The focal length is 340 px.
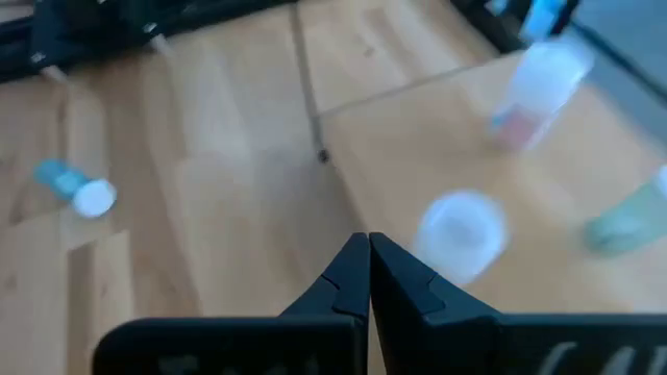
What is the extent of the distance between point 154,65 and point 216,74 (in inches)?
2.80

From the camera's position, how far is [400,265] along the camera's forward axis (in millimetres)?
79

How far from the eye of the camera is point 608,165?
0.710ft

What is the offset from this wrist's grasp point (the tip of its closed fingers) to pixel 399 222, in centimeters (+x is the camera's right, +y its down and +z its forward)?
(2.5, 0.2, 9.4)

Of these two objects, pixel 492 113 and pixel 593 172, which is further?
pixel 492 113

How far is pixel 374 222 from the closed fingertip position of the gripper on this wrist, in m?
0.10

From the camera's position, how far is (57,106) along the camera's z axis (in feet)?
1.07

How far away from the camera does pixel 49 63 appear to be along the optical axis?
1.071ft

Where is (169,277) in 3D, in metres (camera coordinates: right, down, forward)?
(-0.121, 0.064, 0.238)

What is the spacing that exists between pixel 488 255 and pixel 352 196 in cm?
9.6

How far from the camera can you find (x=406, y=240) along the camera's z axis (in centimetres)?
19.7

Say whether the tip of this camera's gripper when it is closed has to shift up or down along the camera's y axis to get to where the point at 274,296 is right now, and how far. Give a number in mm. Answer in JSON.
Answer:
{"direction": "down", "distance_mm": 56}

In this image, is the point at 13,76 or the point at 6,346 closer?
the point at 6,346

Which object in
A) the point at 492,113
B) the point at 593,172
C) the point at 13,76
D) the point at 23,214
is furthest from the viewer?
the point at 13,76

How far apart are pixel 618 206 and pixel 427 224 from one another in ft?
0.36

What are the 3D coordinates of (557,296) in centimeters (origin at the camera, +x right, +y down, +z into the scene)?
(11.6, 5.8, 17.8)

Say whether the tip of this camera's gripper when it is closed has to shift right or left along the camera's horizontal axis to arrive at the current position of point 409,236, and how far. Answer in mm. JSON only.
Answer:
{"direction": "right", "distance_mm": 30}

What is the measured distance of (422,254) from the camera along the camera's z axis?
14.6cm

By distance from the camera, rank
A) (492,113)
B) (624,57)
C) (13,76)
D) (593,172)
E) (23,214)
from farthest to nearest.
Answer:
(624,57) → (13,76) → (23,214) → (492,113) → (593,172)

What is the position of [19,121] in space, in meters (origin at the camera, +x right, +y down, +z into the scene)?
(-0.306, -0.064, 0.319)

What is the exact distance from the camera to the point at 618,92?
1433 mm

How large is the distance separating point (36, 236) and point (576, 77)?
38.1 centimetres

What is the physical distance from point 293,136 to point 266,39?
14.0 centimetres

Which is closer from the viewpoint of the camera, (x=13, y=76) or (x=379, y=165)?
(x=379, y=165)

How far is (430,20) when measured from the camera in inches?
14.50

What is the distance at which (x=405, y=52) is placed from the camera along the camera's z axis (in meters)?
0.34

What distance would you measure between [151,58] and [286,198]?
232mm
